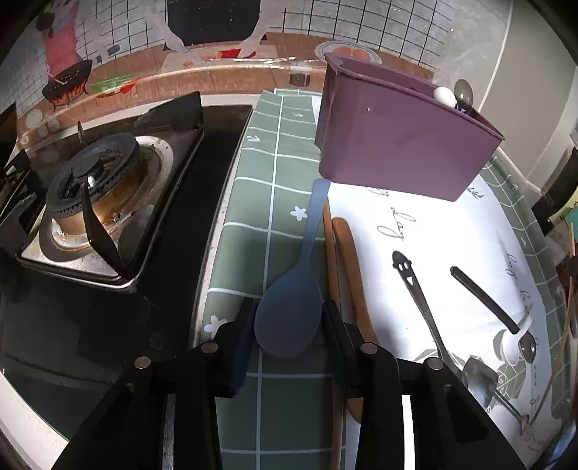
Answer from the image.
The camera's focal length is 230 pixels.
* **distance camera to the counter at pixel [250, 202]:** 0.17 m.
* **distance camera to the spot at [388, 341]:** 0.12 m.
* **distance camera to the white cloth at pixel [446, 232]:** 0.19 m.
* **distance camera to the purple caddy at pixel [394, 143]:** 0.16 m.
